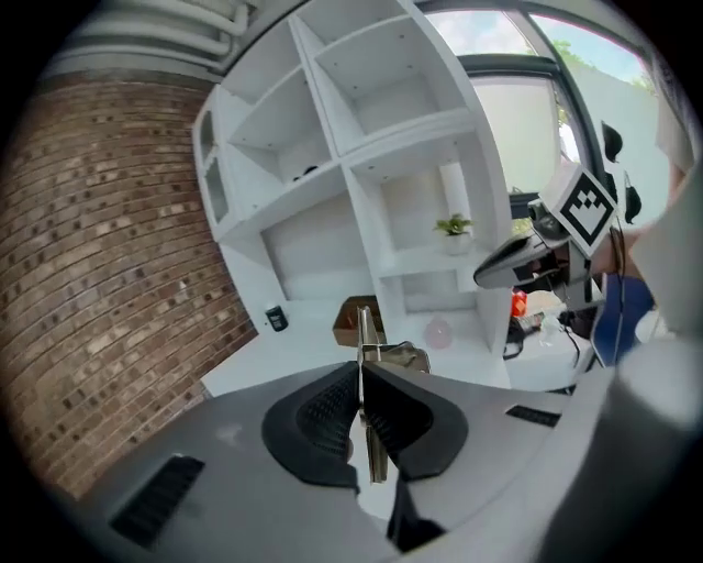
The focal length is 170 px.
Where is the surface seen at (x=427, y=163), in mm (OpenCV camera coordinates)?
(183, -299, 350)

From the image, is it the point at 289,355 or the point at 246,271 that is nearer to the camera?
the point at 289,355

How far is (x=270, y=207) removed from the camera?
1.481ft

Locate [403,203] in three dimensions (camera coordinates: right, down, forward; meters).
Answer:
(0.172, -0.276, 0.549)

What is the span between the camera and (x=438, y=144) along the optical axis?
24.3 centimetres

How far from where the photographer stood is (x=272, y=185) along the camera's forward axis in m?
0.59

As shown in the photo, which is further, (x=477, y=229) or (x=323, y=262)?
(x=323, y=262)

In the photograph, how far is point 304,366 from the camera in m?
0.49

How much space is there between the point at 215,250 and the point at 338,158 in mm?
797

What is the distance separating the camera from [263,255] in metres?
0.81

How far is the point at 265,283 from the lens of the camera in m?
0.81

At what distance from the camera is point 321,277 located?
33.05 inches

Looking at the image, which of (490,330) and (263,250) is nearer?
(490,330)

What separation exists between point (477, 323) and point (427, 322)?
0.16 m

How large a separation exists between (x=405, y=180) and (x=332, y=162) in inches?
12.59

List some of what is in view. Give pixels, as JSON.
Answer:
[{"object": "bracket", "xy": [366, 340]}]

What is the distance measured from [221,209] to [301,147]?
0.41 metres

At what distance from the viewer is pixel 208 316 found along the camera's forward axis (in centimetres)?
64.2
